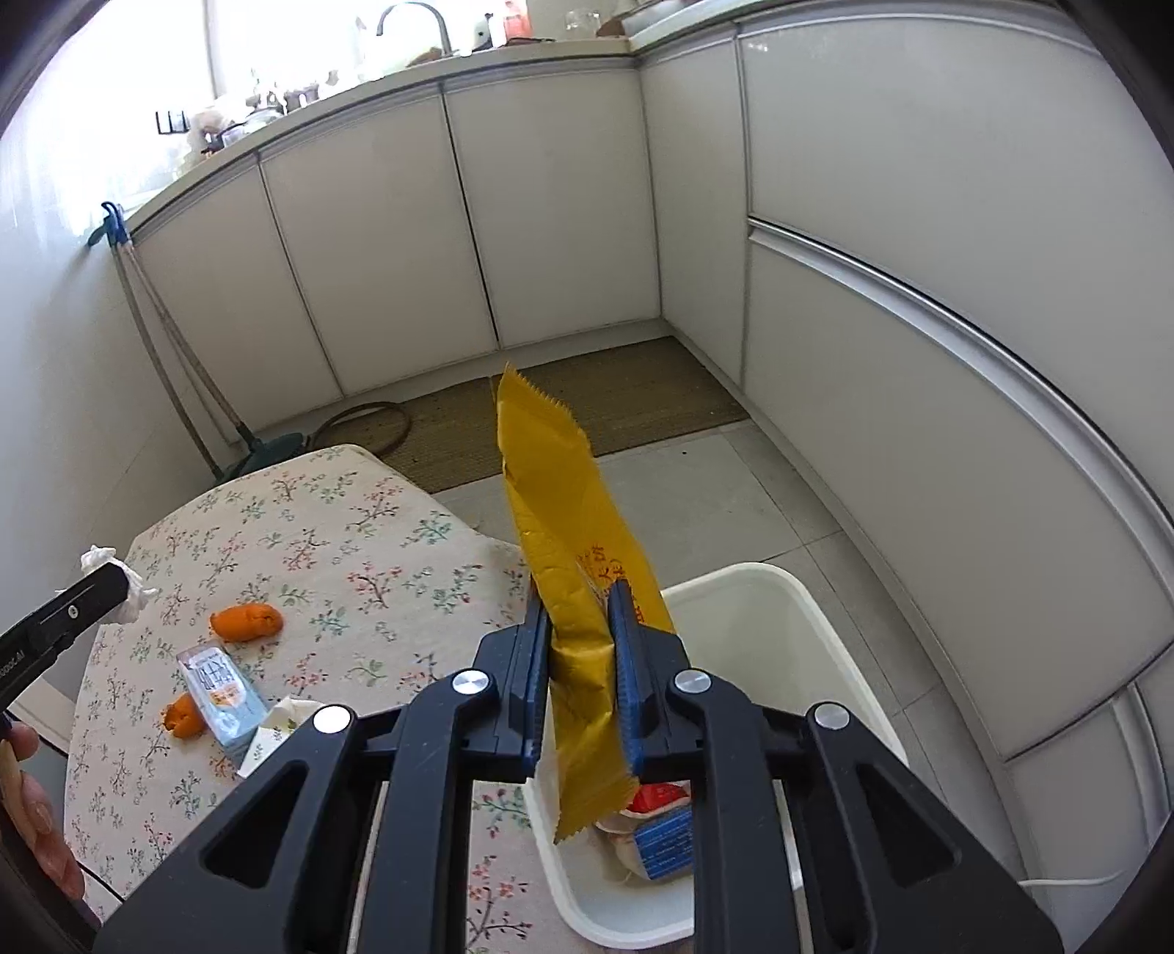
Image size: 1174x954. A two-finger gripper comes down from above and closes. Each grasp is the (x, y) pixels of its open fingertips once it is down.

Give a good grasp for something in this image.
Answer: [[249, 657], [265, 597]]

